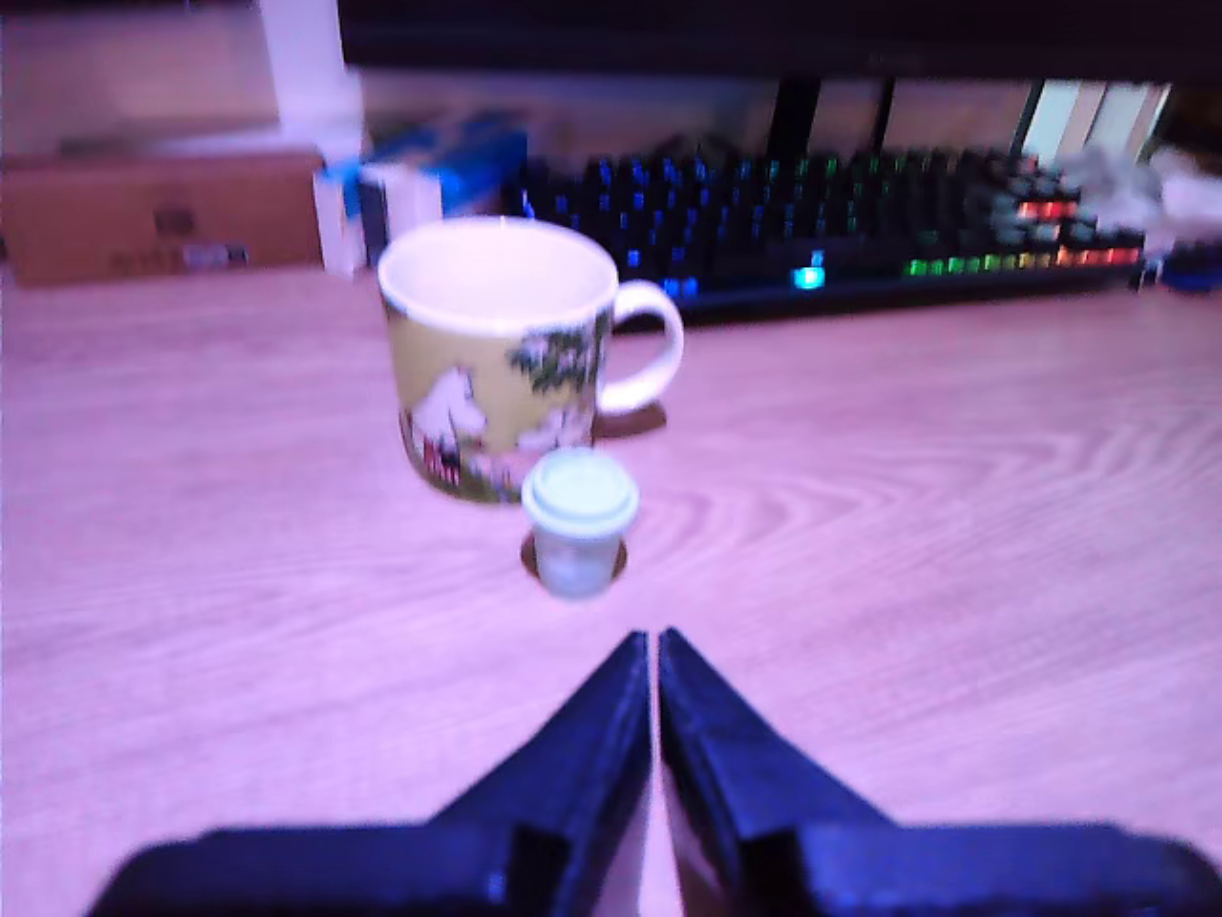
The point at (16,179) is 51 mm above the table.
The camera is 211 mm above the table.
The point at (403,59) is 109 mm above the table.
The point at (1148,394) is 0 mm above the table.
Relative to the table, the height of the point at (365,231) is 22 mm.
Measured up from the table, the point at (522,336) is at 75 mm.
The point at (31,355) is 0 mm above the table.
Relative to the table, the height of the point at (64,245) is 20 mm.
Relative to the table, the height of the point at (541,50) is 114 mm.
